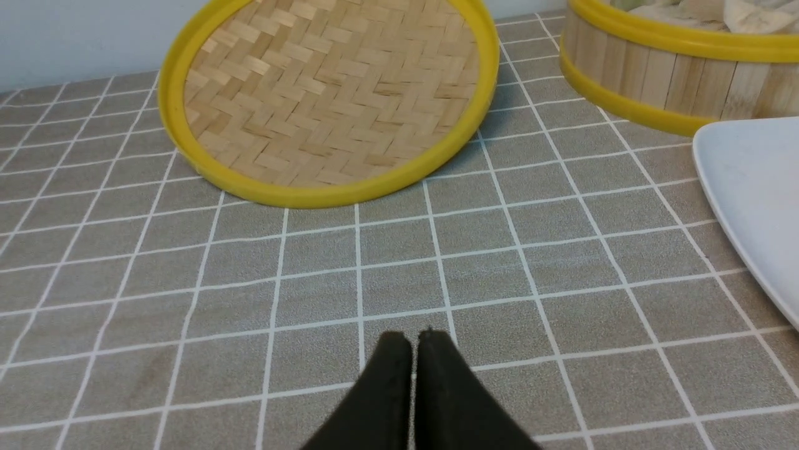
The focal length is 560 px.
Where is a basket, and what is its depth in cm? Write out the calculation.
Location: (648, 81)
Edge pixels: (670, 132), (688, 27)
Span in pixels = sqrt((688 - 670)**2 + (132 - 27)**2) = 107 px
Physical span ~ 7.1 cm
Depth = focal length * physical span / span in pixels = 560 * 7.1 / 107 = 37.2 cm
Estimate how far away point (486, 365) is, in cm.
27.0
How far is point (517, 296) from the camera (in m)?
0.301
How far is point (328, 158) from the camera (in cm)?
38.5
